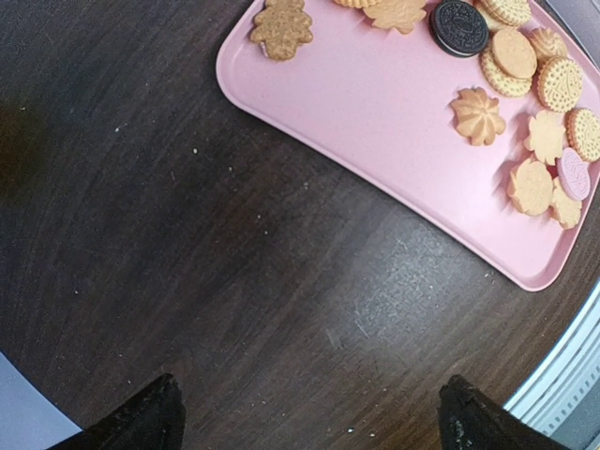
3D dist the point at <70, 177> to the point at <551, 231> (millimetres) = 386
3D dist the point at <518, 45> to the point at <292, 100> (millimetres) = 178
3D dist the point at <151, 180> to the point at <324, 400> (millimetres) = 208
distance from camera to the point at <324, 400> (millimetres) = 226
lens-to-point at <70, 177> distance (millimetres) = 189
range to the point at <151, 180> (millimetres) = 193
deeper of the point at <292, 100> and the point at <336, 421> = point at <336, 421>
depth to the point at <551, 231> (millimetres) = 211
